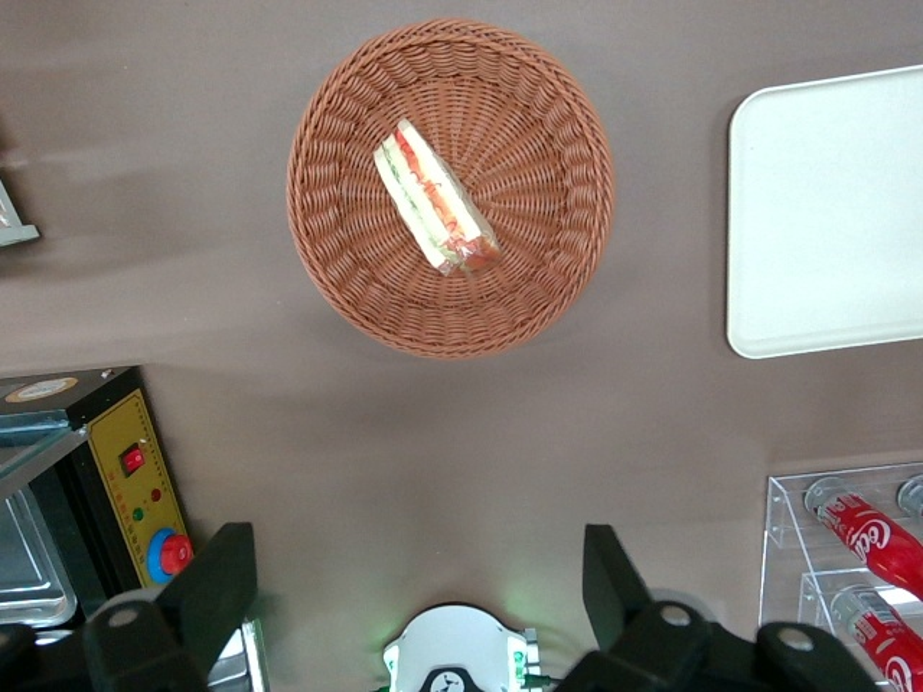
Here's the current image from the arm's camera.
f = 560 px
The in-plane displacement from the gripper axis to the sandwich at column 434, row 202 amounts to 0.011 m left and 0.125 m up.
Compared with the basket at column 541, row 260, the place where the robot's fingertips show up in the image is lower.
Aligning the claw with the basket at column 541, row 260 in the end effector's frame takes 0.090 m right and 0.078 m up.
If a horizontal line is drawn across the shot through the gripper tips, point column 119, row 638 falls below it.
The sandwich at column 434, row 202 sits 0.341 m from the gripper's fingertips.
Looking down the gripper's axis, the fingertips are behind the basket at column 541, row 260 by 0.412 m.
